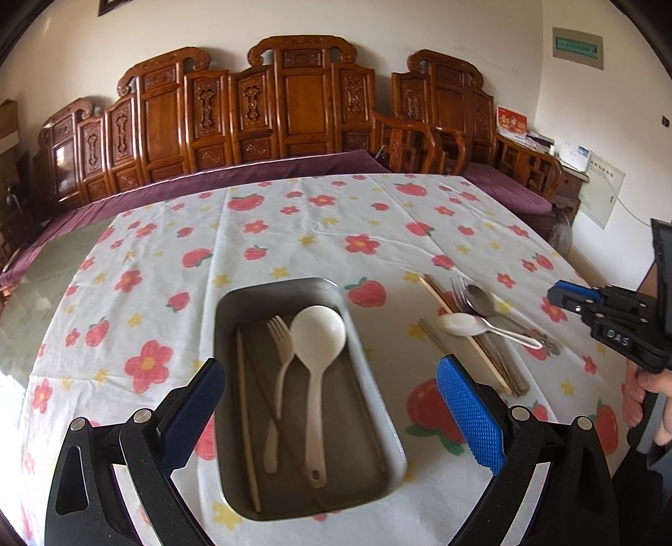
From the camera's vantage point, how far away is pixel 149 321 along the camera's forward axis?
0.923 ft

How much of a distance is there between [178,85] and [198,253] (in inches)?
44.44

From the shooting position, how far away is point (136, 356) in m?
0.240

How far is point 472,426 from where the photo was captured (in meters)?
0.073

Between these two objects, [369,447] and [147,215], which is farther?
[147,215]

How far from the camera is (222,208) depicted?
0.514m

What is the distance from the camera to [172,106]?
91.5 cm

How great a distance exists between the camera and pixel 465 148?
0.762 m

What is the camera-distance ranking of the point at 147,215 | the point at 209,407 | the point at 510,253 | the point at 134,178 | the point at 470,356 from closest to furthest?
the point at 209,407 < the point at 470,356 < the point at 510,253 < the point at 147,215 < the point at 134,178

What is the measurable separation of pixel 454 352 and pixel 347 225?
0.922 feet

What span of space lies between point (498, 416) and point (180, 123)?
142.8 centimetres

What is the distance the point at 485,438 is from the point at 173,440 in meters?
0.100

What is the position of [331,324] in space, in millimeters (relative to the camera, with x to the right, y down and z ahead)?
(-4, 51, 261)

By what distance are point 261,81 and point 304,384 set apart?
4.273 feet

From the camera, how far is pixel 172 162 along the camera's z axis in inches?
41.02

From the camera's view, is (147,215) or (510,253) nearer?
(510,253)

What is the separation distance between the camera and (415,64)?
1.060 meters

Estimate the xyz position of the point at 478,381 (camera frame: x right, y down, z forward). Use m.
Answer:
(0.153, 0.114, 0.236)

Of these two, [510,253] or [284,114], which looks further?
[284,114]

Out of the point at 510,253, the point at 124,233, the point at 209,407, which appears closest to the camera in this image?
the point at 209,407

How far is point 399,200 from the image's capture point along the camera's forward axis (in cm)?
55.5

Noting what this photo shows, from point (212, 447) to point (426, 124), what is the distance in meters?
0.968

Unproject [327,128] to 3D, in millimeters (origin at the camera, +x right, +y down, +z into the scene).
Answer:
(-40, -702, 1152)
